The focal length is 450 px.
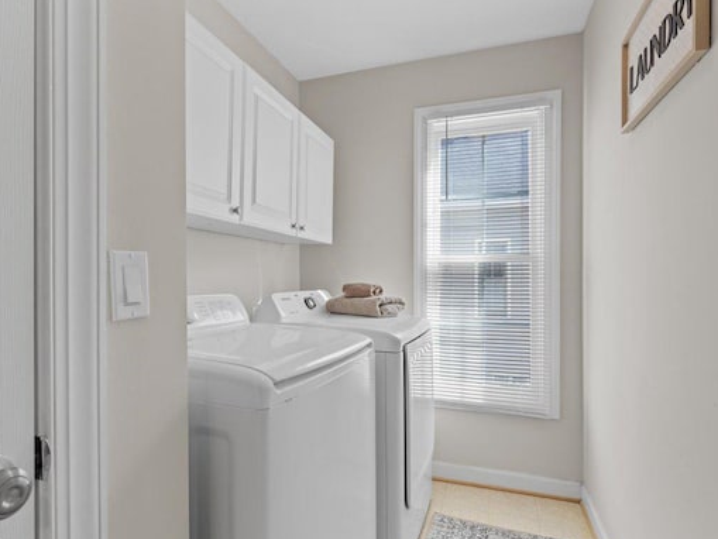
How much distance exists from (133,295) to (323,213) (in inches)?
79.0

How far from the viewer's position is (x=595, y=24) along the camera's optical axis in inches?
86.3

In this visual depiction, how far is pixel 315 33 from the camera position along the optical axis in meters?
2.48

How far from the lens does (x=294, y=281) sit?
9.64 ft

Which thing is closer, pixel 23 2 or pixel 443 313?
pixel 23 2

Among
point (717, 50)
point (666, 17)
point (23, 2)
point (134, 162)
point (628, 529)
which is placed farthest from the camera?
point (628, 529)

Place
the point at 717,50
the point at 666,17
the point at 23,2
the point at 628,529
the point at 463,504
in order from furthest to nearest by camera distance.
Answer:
the point at 463,504 > the point at 628,529 > the point at 666,17 > the point at 717,50 > the point at 23,2

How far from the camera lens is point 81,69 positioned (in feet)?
2.16

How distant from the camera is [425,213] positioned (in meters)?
2.78

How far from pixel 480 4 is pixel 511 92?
55 centimetres

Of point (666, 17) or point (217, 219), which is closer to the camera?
point (666, 17)

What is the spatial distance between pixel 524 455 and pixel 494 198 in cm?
150

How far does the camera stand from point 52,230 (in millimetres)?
627

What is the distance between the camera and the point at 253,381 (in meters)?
1.00

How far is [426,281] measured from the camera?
2784 mm

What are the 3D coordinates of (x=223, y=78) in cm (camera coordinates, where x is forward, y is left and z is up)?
(170, 52, 73)

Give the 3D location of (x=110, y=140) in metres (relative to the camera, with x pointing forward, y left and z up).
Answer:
(0.72, 0.41, 0.21)

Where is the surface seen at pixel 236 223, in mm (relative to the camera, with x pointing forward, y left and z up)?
(1836, 507, 189)

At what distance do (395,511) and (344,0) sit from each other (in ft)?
7.62

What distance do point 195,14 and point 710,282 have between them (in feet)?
7.29

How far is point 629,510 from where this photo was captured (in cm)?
165

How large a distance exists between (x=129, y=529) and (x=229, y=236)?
168 cm

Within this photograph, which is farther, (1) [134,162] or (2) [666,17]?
(2) [666,17]
